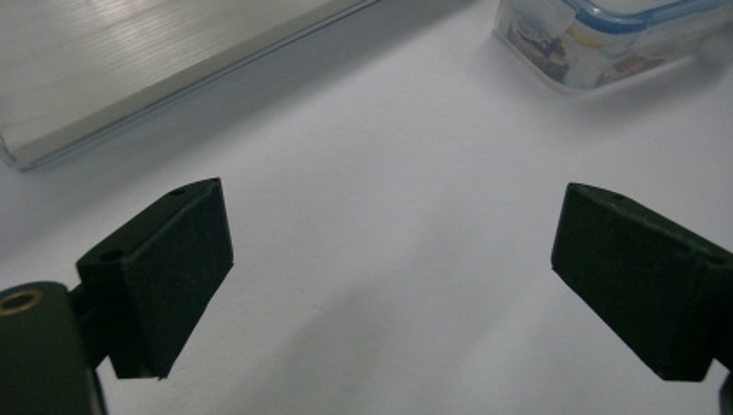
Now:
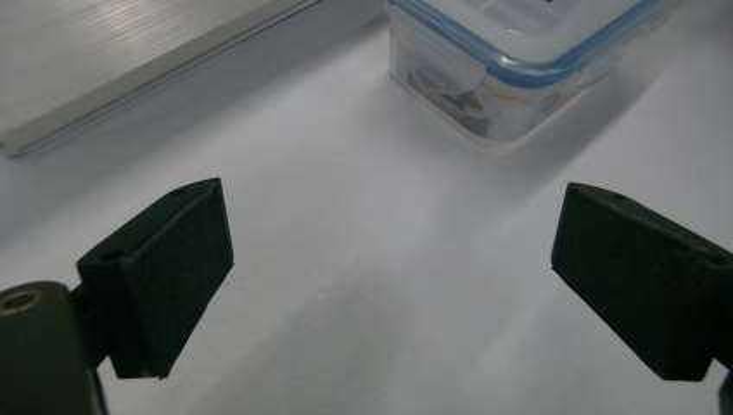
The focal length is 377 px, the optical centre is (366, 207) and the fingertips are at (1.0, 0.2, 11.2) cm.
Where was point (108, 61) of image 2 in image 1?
[118, 81]
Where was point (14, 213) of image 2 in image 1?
[23, 224]
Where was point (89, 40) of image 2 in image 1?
[101, 60]
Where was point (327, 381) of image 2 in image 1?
[321, 395]
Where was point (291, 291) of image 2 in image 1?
[288, 307]
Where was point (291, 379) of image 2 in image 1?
[286, 393]
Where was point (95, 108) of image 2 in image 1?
[105, 125]
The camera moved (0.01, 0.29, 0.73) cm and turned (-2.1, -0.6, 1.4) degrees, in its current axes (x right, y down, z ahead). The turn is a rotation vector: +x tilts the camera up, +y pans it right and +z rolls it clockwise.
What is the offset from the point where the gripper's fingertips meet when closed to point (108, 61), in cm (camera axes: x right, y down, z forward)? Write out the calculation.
Same point in image 1: (118, 81)
Lens distortion: small
With the camera's turn undone = (118, 81) rotated by (2.1, 0.6, -1.4) degrees = (117, 72)
Disparity in y = 72 − 61 = 11 px
Pixels from centre = 72 − 207 = -135 px
Depth = (focal length × move down − pixels from centre × move ahead) / disparity = (377 × 0.29 − (-135) × 0.73) / 11 = (109.33 − (-98.55)) / 11 = 207.88 / 11 = 18.9 cm
Right of the camera ≈ -13.1 cm
Down from the camera ≈ -7.4 cm
From the fingertips = (right, down, depth) − fingertips = (-13.1, -7.4, 18.9) − (1.0, 0.2, 11.2) = (-14.1, -7.6, 7.7) cm
If I closed now, would that point be between the fingertips? no
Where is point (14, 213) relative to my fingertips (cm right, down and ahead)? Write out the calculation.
Same point in image 1: (23, 224)
Lens distortion: small, but the parallax is too slight for a reliable depth
Depth ≈ 15.9 cm
Right of the camera ≈ -15.0 cm
Down from the camera ≈ 0.2 cm
From the fingertips = (right, down, depth) − fingertips = (-15.0, 0.2, 15.9) − (1.0, 0.2, 11.2) = (-16.0, 0.0, 4.7) cm
If I closed now, would that point be between the fingertips? no
